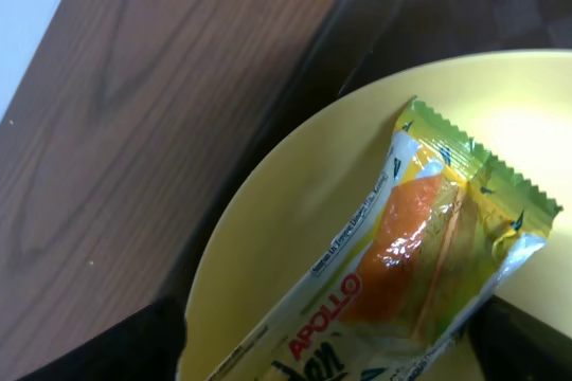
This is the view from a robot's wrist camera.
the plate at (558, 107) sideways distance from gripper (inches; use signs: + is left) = -2.5
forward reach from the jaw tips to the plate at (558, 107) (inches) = 0.8
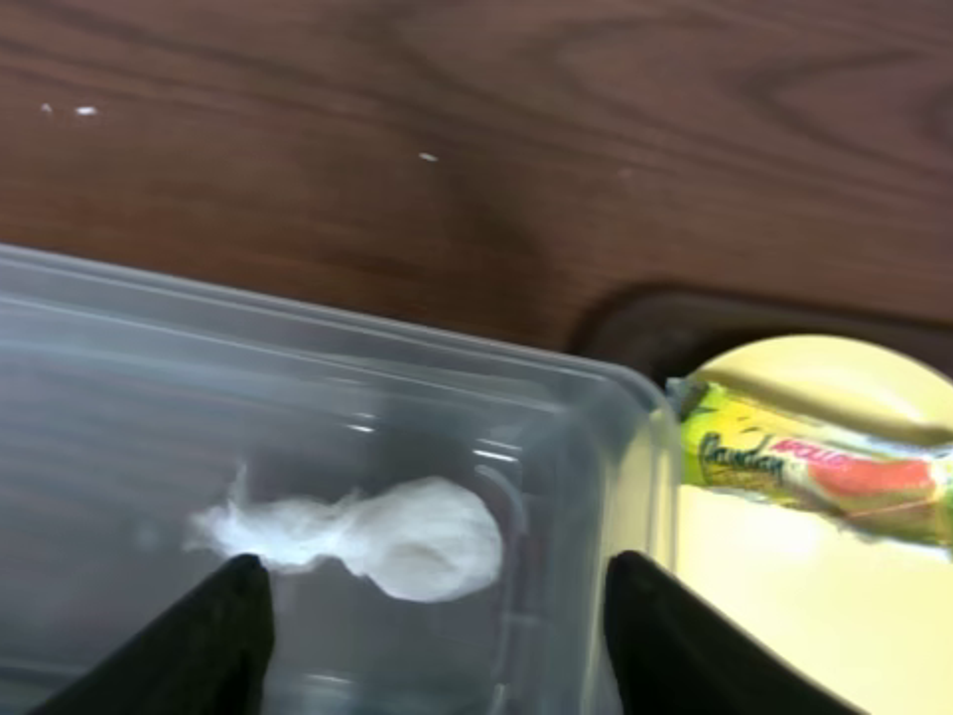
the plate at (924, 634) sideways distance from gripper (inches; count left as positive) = -7.8
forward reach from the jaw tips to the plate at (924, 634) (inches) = 4.4
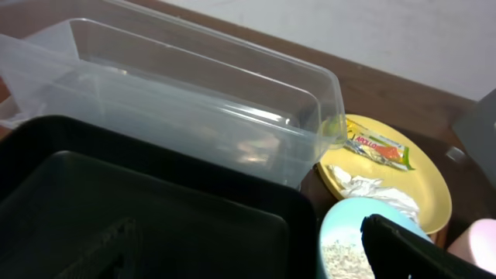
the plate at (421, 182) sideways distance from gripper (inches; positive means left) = -9.4
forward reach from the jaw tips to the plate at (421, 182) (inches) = 8.5
